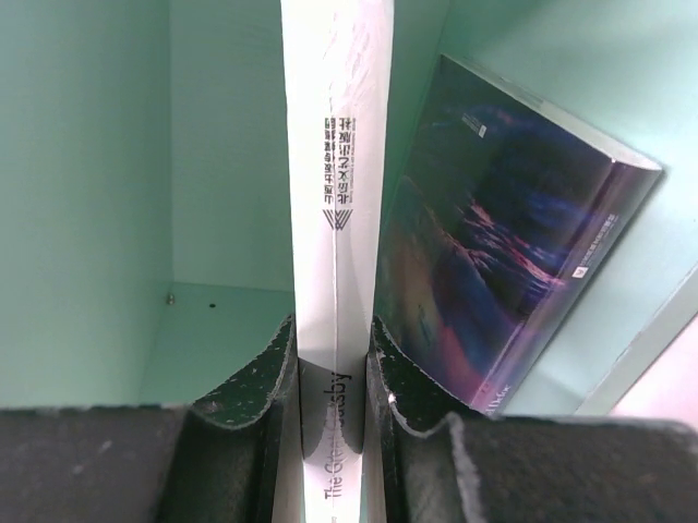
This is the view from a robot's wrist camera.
[request] distance from camera to the spot at [229, 428]? Report lengths in meters. Round it. Tell me briefly.
[reply] 0.04 m.
[request] Which is further into the scene, the dark blue-purple book located at [513, 240] or the white-spined book located at [332, 163]? Tell me briefly.
[reply] The farther one is the dark blue-purple book.
[request] How much extra distance from the camera does the spot at [449, 95] have compared with the spot at [313, 450]? Report lengths in meters. Round it. Tell me briefly.
[reply] 0.10 m farther.
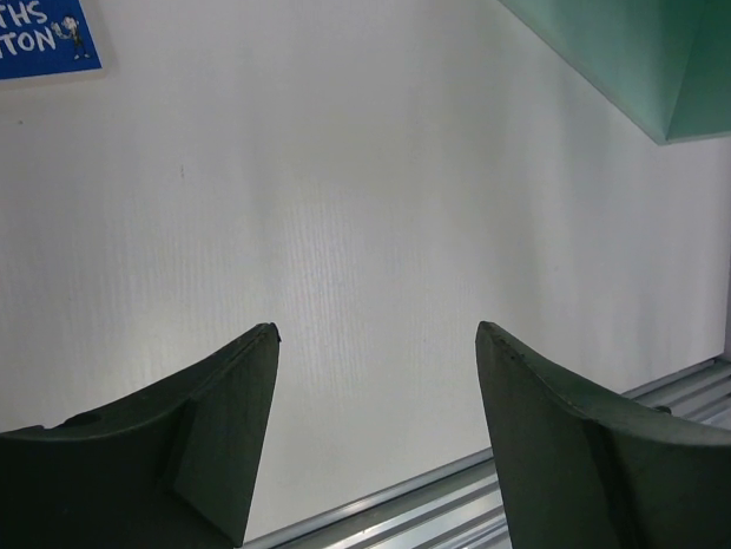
[request] distance from camera to the spot at [629, 213]? Report lengths in meters. Round it. Tell me briefly.
[reply] 0.53 m.
[request] Which is further into the scene, the blue book located at [37, 32] or the spot at [412, 510]? Tell me briefly.
[reply] The farther one is the spot at [412, 510].
[request] How much extra distance from the camera does the spot at [603, 155] have compared with the spot at [191, 377]? Report lengths in meters. Round it. Tell me briefly.
[reply] 0.40 m farther.
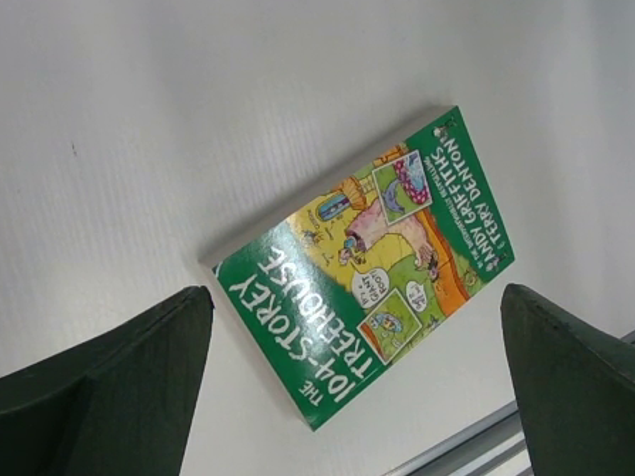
[request] distance from camera to the table located at [102, 171]? Report lengths in meters. Round it. Tell me briefly.
[reply] 0.30 m.
[request] Which is further into the scene, the green book located at [365, 260] or the spot at [34, 283]? Tell me briefly.
[reply] The farther one is the green book located at [365, 260].
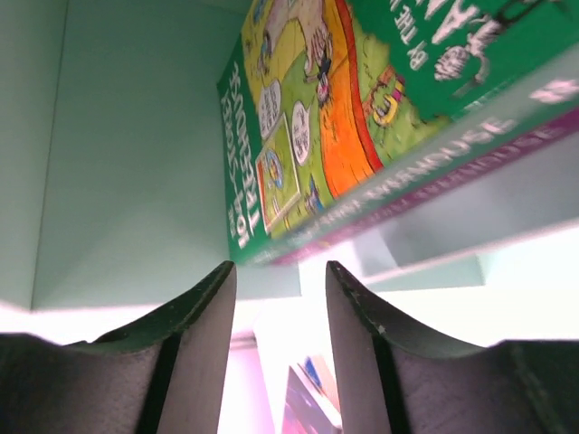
[request] distance from camera to the spot at [193, 30]? Report lengths in meters. Round it. Tell me briefly.
[reply] 0.26 m.
[request] Which is further into the scene, the spot at [135, 295] or the green book located at [308, 146]? Tell me briefly.
[reply] The farther one is the spot at [135, 295].
